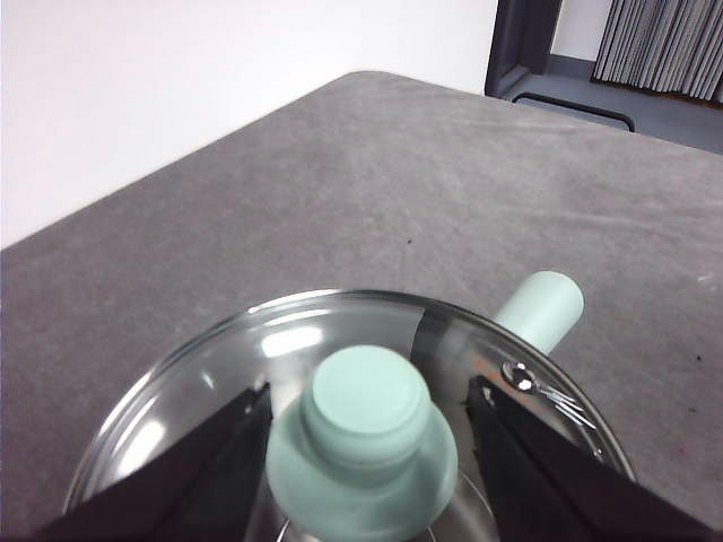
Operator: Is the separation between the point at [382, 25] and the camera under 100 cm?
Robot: yes
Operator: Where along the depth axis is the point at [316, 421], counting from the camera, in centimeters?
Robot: 12
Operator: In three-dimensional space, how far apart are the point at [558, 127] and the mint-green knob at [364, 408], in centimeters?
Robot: 65
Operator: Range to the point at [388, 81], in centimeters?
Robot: 78
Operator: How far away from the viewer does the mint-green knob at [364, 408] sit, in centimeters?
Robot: 12
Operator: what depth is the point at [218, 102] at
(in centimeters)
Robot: 60
